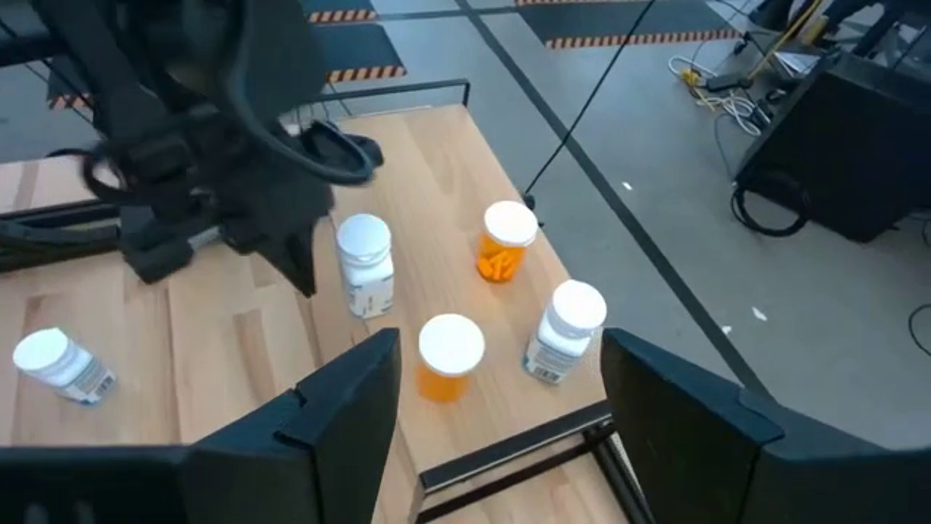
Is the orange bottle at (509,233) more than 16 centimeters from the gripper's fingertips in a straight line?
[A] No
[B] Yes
[B] Yes
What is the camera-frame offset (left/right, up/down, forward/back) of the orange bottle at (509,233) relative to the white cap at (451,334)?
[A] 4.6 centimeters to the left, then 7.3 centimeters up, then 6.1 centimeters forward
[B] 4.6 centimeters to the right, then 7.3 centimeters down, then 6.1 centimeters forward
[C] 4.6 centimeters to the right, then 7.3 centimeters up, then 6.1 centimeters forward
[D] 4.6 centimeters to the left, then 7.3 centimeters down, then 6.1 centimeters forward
[C] 4.6 centimeters to the right, then 7.3 centimeters up, then 6.1 centimeters forward
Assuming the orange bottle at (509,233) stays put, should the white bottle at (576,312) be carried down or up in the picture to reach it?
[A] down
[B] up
[B] up
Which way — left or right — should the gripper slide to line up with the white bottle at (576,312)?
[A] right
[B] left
[A] right
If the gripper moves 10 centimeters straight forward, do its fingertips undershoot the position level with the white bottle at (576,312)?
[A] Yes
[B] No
[A] Yes
